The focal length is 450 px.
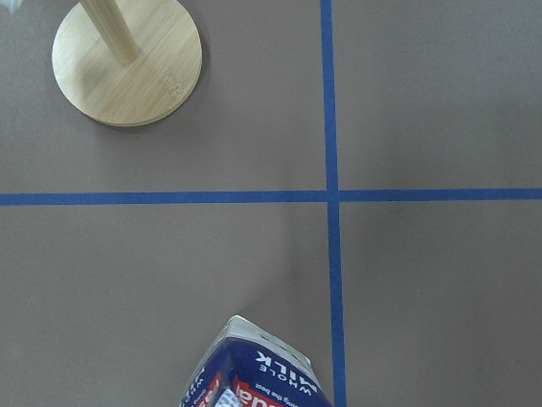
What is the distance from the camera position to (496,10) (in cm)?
41.1

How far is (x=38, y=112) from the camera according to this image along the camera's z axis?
0.38 m

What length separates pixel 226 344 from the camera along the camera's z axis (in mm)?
238

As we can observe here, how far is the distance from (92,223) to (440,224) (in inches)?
11.53

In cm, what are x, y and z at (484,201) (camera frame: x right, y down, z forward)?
(18.2, -0.2, 38.5)

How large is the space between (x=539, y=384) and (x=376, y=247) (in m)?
0.17

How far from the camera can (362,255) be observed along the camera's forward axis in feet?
1.23

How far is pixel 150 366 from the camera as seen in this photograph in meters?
0.35

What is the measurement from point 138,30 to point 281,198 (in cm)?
18.9

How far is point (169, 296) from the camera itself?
1.192ft

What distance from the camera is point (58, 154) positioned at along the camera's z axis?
37.6 centimetres

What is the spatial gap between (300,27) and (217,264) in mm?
222

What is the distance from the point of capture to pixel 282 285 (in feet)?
1.21

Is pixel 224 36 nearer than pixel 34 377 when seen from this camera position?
No

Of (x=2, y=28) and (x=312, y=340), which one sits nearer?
(x=312, y=340)

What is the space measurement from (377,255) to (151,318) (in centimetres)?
19.4

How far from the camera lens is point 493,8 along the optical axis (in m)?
0.41

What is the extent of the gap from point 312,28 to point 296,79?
51 millimetres

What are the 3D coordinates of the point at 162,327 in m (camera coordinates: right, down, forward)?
(-0.088, 0.101, 0.359)

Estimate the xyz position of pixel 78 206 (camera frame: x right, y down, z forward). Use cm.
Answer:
(-16.2, 0.2, 37.1)
